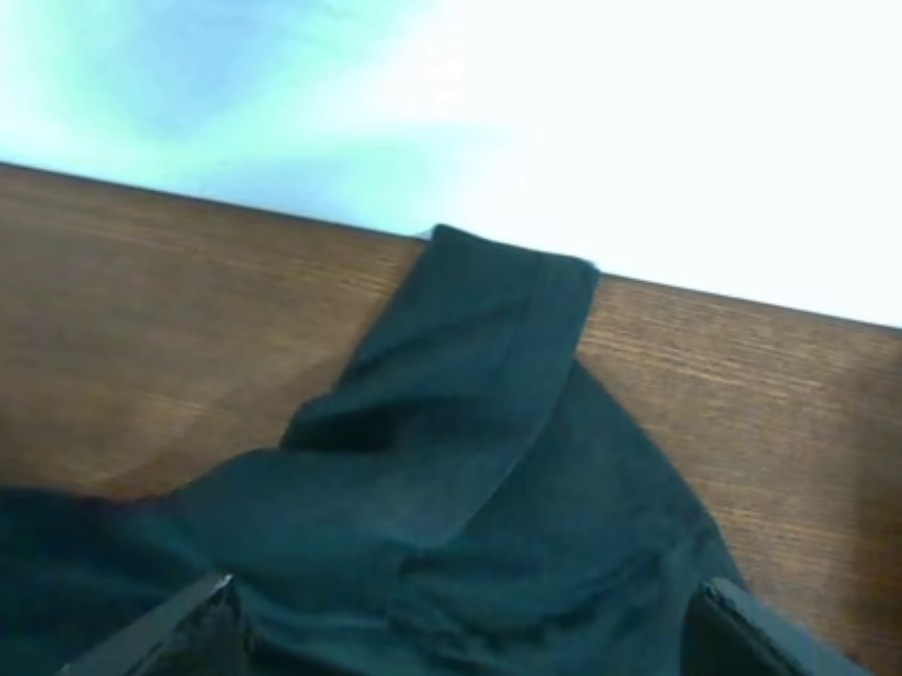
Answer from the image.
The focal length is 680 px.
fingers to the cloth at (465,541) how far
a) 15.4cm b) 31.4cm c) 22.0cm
a
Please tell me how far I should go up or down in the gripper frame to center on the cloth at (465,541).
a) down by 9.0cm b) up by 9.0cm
a
